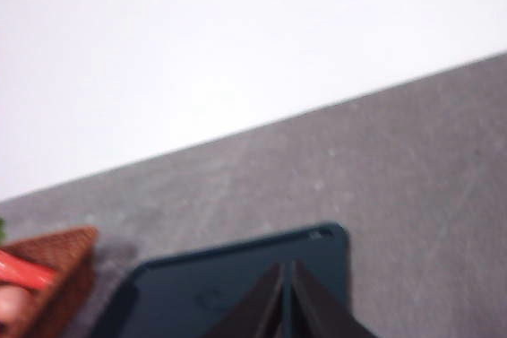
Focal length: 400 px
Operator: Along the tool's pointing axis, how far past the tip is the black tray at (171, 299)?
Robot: 0.24m.
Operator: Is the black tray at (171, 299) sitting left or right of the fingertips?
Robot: Left.
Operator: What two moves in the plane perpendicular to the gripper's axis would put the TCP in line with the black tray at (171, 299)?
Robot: Left 0.12m, down 0.20m.
